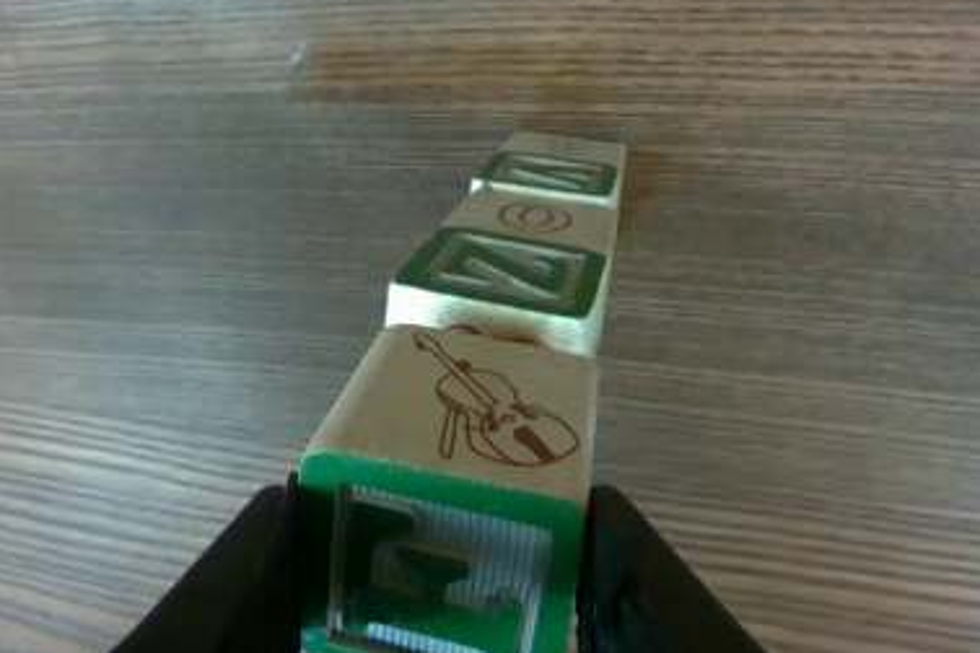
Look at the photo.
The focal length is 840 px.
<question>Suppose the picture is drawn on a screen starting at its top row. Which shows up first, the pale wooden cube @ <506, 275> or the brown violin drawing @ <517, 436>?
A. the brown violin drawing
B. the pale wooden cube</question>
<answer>B. the pale wooden cube</answer>
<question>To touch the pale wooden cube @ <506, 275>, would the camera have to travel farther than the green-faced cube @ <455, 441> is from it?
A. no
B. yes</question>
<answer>B. yes</answer>
